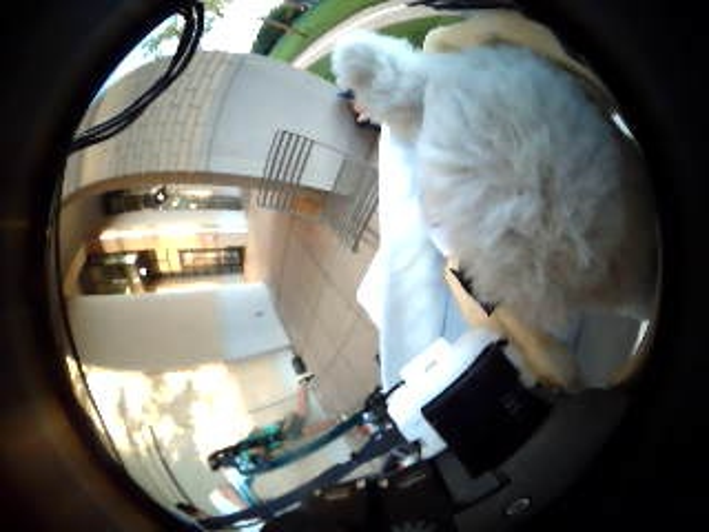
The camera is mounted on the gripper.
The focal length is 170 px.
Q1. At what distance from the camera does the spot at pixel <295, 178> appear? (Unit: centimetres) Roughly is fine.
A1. roughly 108 centimetres

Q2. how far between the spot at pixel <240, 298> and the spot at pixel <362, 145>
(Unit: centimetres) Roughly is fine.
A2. roughly 374 centimetres

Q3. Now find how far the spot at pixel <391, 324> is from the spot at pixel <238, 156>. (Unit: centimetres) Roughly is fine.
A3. roughly 120 centimetres

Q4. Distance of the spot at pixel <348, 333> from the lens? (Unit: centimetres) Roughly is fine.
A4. roughly 163 centimetres

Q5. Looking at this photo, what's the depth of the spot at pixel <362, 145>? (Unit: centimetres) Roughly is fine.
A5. roughly 122 centimetres

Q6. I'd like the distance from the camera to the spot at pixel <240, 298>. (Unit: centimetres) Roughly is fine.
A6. roughly 329 centimetres

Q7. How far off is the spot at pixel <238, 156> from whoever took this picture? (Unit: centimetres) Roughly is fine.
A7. roughly 79 centimetres

